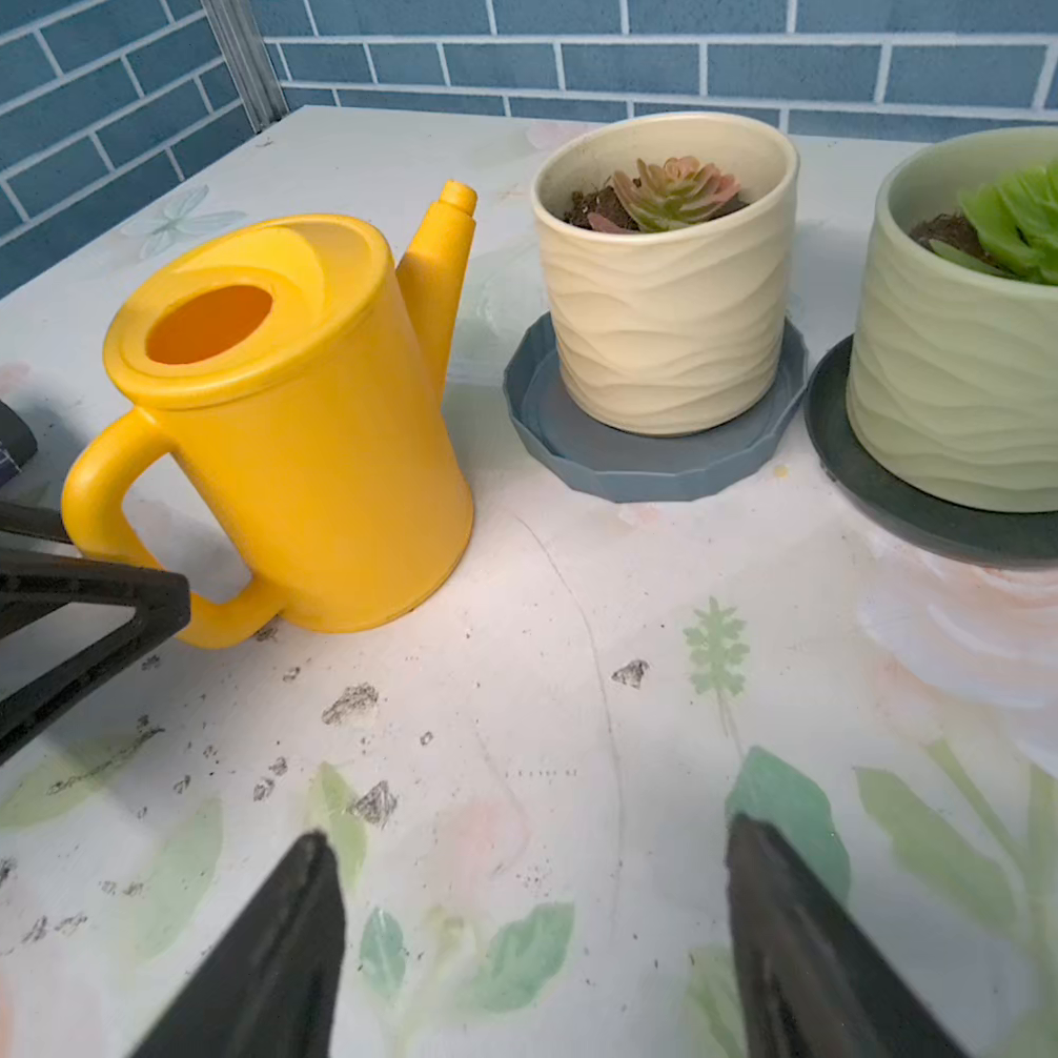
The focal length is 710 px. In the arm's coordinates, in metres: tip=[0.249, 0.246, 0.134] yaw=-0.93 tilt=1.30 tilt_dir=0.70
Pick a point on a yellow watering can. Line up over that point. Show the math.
Yellow watering can: at (278, 350)
Spot straight below the gripper: below the picture
Offset right in the picture ≈ -0.071 m
Offset up in the picture ≈ 0.129 m
Picture right, in the arm's axes = (cos(yaw), sin(yaw)) = (cos(-0.93), sin(-0.93)) = (0.598, -0.802)
Picture up, in the arm's axes = (-sin(yaw), cos(yaw)) = (0.802, 0.598)
Move = offset right × picture right + offset up × picture up = -0.071 × (0.598, -0.802) + 0.129 × (0.802, 0.598) = (0.061, 0.134) m
Goal = tip + move = (0.249, 0.246) + (0.061, 0.134) = (0.310, 0.380) m
Distance to move = √(0.061² + 0.134²) = 0.147 m
Already lined up (within 0.02 m)? 0.147 ≥ 0.02, so no
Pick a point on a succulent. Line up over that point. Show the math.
Succulent: at (677, 192)
Spot straight below the gripper: below the picture
Offset right in the picture ≈ 0.058 m
Offset up in the picture ≈ 0.241 m
Picture right, in the arm's axes = (cos(yaw), sin(yaw)) = (cos(-0.93), sin(-0.93)) = (0.598, -0.802)
Picture up, in the arm's axes = (-sin(yaw), cos(yaw)) = (0.802, 0.598)
Move = offset right × picture right + offset up × picture up = 0.058 × (0.598, -0.802) + 0.241 × (0.802, 0.598) = (0.228, 0.098) m
Goal = tip + move = (0.249, 0.246) + (0.228, 0.098) = (0.477, 0.344) m
Distance to move = √(0.228² + 0.098²) = 0.248 m
Already lined up (within 0.02 m)? 0.248 ≥ 0.02, so no
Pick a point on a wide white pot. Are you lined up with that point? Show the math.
Wide white pot: at (670, 306)
Spot straight below the gripper: below the picture
Offset right in the picture ≈ 0.047 m
Offset up in the picture ≈ 0.198 m
Picture right, in the arm's axes = (cos(yaw), sin(yaw)) = (cos(-0.93), sin(-0.93)) = (0.598, -0.802)
Picture up, in the arm's axes = (-sin(yaw), cos(yaw)) = (0.802, 0.598)
Move = offset right × picture right + offset up × picture up = 0.047 × (0.598, -0.802) + 0.198 × (0.802, 0.598) = (0.187, 0.081) m
Goal = tip + move = (0.249, 0.246) + (0.187, 0.081) = (0.436, 0.327) m
Distance to move = √(0.187² + 0.081²) = 0.204 m
Lined up (within 0.02 m)? 0.204 ≥ 0.02, so no
